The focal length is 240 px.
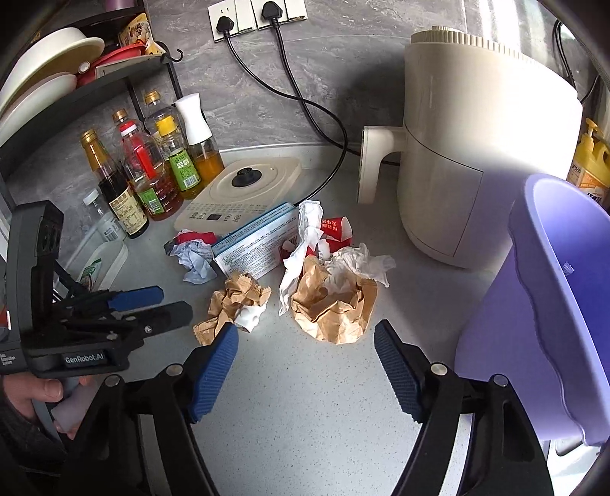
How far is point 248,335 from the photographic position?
23.4 cm

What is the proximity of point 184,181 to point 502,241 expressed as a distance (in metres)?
0.53

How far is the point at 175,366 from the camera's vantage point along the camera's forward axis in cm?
7.2

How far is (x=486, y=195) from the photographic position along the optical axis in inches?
6.25

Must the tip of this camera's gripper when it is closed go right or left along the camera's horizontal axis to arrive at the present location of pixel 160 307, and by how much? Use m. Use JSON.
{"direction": "left", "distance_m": 0.099}

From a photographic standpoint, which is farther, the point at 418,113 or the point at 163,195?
the point at 163,195

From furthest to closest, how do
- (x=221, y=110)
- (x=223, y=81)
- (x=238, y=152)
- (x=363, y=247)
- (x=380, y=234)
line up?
(x=238, y=152)
(x=221, y=110)
(x=223, y=81)
(x=380, y=234)
(x=363, y=247)

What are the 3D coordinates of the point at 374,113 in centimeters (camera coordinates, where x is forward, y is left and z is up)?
(33.4, -12.1, 25.7)

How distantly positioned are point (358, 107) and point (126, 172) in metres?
0.45

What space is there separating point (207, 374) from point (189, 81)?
0.53 meters

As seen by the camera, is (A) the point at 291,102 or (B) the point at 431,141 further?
(A) the point at 291,102

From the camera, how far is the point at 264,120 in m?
0.40

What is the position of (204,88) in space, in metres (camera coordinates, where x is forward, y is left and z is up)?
(0.350, 0.206, 0.354)

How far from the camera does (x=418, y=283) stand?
0.24 m

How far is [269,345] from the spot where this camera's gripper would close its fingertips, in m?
0.11

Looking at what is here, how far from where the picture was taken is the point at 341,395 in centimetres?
18.2

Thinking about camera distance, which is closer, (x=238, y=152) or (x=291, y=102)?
(x=291, y=102)

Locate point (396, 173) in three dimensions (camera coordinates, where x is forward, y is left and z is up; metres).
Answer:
(0.387, -0.169, 0.162)

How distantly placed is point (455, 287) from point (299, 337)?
0.19 meters

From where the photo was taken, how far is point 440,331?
0.20m

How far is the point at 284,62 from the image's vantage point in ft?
0.93

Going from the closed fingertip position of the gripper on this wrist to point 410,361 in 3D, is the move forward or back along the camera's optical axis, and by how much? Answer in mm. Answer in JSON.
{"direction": "back", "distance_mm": 52}

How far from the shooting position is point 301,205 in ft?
0.77

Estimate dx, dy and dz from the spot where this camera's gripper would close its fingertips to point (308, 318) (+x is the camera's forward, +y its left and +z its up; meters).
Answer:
(0.074, -0.002, -0.014)

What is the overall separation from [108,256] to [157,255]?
0.13 metres

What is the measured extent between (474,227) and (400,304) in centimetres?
11.4

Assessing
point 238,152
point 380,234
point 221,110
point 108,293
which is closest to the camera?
point 108,293
